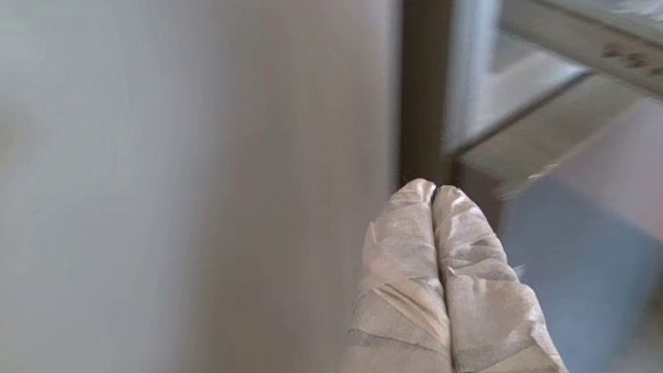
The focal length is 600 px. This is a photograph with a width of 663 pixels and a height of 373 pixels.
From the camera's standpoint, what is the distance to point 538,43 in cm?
44.6

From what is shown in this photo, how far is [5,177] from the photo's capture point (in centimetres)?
28.7

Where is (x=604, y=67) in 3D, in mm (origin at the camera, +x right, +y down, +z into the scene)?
(190, -82, 406)

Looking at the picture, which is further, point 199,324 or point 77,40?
point 199,324

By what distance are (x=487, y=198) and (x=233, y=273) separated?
0.197 metres

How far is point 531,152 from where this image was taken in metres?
0.464

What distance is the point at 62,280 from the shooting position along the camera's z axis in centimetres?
33.4

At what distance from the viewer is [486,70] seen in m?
0.442

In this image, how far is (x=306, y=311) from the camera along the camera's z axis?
0.463 meters

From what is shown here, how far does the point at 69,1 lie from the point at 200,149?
0.311 ft

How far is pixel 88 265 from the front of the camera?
0.334 metres

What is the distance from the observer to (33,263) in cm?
31.9

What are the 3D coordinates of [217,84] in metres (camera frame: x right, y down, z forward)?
(-0.056, -0.050, 0.309)

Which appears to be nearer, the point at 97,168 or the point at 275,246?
the point at 97,168

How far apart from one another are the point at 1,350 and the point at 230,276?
134mm

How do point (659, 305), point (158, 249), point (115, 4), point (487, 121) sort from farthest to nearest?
point (659, 305) → point (487, 121) → point (158, 249) → point (115, 4)

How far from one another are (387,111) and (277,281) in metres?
0.141
